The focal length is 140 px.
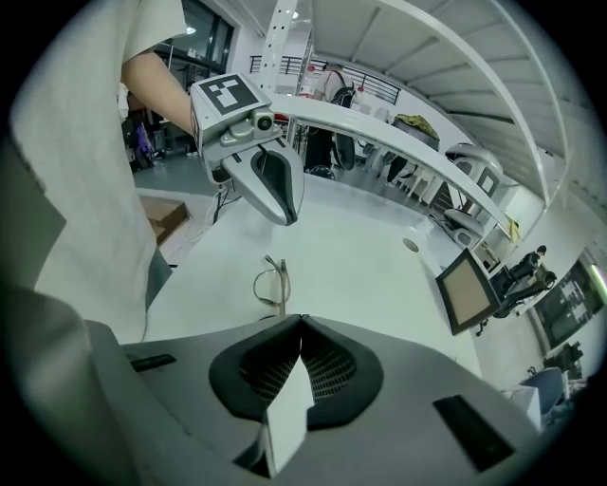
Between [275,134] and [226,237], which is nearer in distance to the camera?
[275,134]

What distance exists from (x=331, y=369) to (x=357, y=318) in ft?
0.480

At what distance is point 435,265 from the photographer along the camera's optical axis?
1.075ft

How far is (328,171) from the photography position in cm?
108.8

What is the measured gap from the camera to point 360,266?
26.8 centimetres

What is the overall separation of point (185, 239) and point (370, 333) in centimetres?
163.4

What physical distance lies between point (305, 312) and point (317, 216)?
246 millimetres

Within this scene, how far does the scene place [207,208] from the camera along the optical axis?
1.503 meters

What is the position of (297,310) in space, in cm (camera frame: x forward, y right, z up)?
(18.1, -0.9, -9.2)

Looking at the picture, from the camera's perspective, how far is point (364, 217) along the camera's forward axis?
42.5 cm

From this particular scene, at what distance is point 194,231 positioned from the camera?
1.263m

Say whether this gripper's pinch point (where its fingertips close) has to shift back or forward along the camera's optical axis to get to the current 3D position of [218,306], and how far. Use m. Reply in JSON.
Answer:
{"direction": "forward", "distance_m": 0.053}

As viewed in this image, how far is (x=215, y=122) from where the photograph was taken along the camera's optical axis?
0.103 m

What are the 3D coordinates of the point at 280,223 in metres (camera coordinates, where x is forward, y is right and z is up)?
(0.154, -0.026, 0.021)

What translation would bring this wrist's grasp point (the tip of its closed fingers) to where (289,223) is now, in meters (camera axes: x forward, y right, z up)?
(0.050, -0.009, 0.074)

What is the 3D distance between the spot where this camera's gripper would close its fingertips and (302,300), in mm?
92

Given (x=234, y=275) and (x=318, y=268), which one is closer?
(x=234, y=275)

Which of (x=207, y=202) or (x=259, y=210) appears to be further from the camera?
(x=207, y=202)

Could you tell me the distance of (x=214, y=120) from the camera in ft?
0.335

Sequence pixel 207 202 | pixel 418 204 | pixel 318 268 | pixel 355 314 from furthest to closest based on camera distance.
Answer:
pixel 418 204, pixel 207 202, pixel 318 268, pixel 355 314

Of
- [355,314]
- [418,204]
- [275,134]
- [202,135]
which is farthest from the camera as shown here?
[418,204]

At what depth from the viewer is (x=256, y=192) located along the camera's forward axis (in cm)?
14.0

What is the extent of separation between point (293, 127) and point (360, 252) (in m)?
0.862

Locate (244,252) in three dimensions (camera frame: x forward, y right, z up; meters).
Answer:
(0.232, -0.101, -0.016)

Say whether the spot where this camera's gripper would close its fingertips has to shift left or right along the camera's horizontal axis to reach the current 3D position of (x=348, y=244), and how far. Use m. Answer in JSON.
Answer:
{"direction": "right", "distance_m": 0.106}

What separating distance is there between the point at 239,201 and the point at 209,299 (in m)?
0.258

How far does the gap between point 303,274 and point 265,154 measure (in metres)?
0.181
